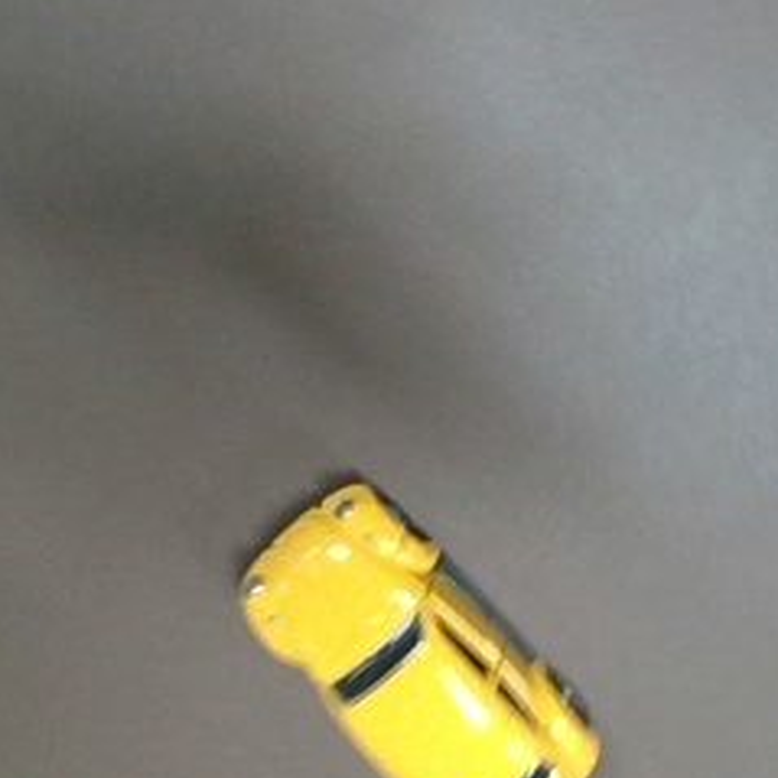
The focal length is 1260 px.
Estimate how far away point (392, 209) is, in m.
0.33
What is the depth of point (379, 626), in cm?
30.9
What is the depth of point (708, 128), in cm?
32.7
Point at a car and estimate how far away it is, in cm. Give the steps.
Pixel: (418, 704)
Edge pixels: (349, 737), (487, 608)
Size in pixels = √((487 - 349)² + (737 - 608)²) = 189 px
True size ≈ 4.7 cm
Depth = focal length · true size / size in pixels = 1260 · 4.7 / 189 = 31.3 cm
